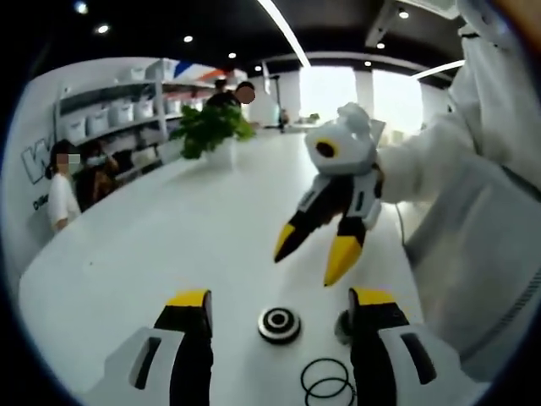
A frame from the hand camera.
1. Camera-wise, the surface at column 218, row 71 or the surface at column 279, row 117, which is closer? Reply in plain English.
The closer one is the surface at column 279, row 117.
2. Under 2 metres from the camera, the surface at column 383, row 69? True or false?
false
3. Are the camera and the surface at column 350, row 261 separated by more than 0.3 metres? True or false?
false
